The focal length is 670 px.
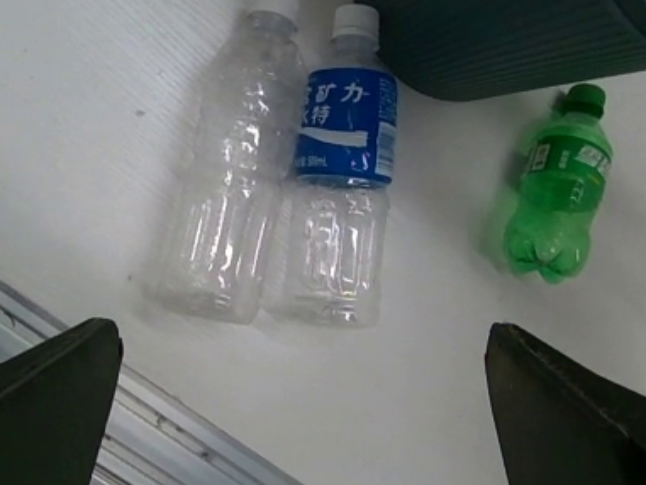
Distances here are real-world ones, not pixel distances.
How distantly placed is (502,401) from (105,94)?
0.352 meters

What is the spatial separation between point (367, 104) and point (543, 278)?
227 mm

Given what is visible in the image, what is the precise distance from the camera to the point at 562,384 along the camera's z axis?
103 mm

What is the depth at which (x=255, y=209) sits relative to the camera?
1.312ft

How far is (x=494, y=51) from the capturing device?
1.223ft

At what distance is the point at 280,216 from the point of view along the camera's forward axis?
45.5cm

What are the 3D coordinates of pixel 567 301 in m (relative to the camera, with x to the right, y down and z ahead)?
(0.202, 0.049, 0.549)

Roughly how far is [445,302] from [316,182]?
0.152 m

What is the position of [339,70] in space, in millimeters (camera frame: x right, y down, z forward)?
(11, -107, 417)

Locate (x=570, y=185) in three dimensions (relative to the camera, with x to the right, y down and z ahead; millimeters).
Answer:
(179, -41, 482)

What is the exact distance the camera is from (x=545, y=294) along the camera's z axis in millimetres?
541

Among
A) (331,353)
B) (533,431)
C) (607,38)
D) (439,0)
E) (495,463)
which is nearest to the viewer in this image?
(533,431)

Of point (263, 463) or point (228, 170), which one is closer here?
point (228, 170)

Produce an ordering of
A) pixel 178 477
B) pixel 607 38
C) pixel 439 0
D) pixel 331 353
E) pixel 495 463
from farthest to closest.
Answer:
pixel 495 463 → pixel 331 353 → pixel 178 477 → pixel 439 0 → pixel 607 38

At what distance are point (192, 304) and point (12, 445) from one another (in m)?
0.314

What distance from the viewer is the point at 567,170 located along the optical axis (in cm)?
48.4

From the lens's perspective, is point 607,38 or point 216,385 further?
point 216,385

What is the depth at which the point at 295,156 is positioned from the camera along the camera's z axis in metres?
0.429

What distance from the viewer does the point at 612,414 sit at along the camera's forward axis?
0.090 meters

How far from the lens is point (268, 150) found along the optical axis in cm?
39.7

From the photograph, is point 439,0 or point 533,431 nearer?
point 533,431

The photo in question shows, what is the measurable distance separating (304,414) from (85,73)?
268mm

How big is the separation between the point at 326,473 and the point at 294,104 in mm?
260
